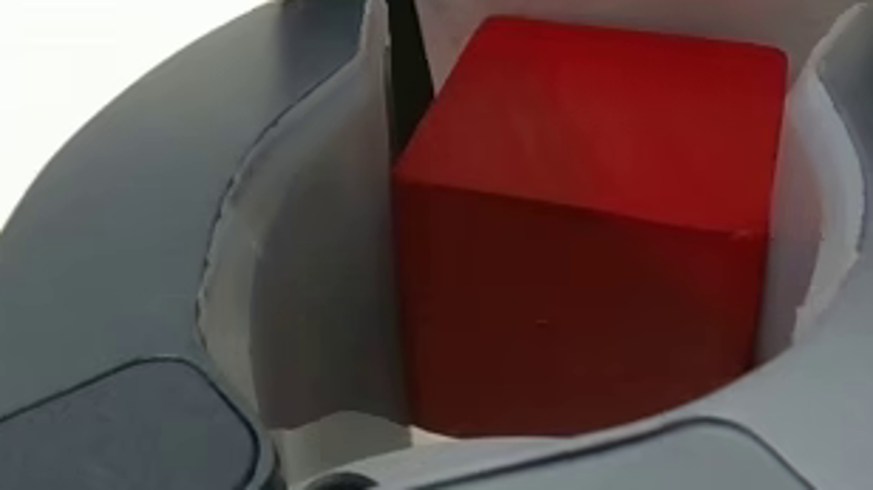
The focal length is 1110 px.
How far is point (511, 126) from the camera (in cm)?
13.0
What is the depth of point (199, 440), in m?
0.07
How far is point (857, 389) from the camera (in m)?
0.07
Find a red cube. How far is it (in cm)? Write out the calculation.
Location: (588, 168)
Endpoints: (398, 217), (765, 257)
Apparent span = sqrt((765 - 398)**2 + (257 - 217)**2) = 369 px
True span ~ 3.9 cm
Depth = focal length * true span / apparent span = 1110 * 3.9 / 369 = 11.7 cm
